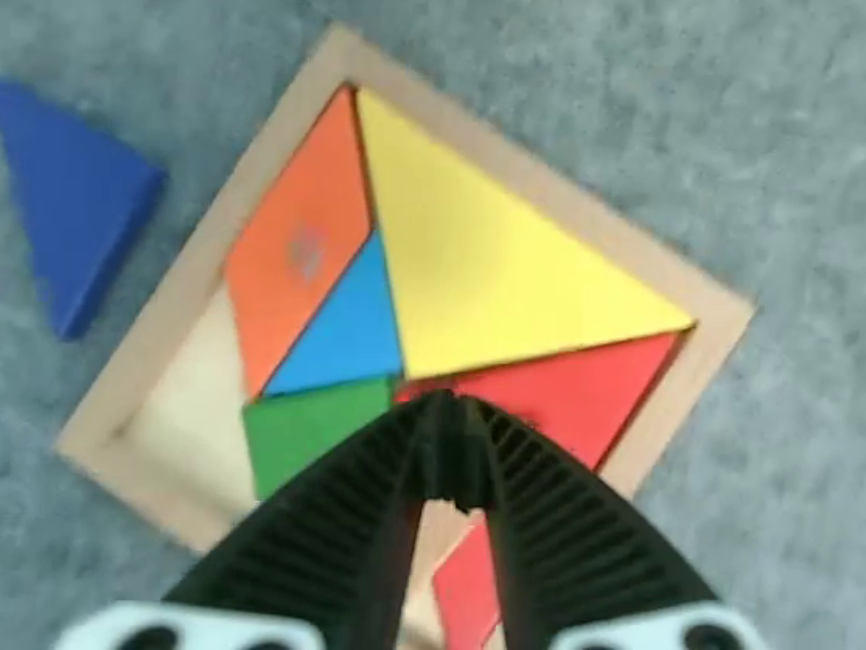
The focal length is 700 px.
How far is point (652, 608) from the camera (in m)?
0.079
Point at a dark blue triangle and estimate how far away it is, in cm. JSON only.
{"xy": [72, 201], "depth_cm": 17.0}
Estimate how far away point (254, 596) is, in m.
0.079
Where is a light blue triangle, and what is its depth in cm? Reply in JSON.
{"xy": [342, 345], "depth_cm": 16.6}
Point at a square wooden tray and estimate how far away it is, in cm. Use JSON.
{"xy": [711, 311], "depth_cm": 16.6}
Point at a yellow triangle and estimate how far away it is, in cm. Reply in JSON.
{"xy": [485, 269], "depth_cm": 16.6}
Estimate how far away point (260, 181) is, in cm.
16.9
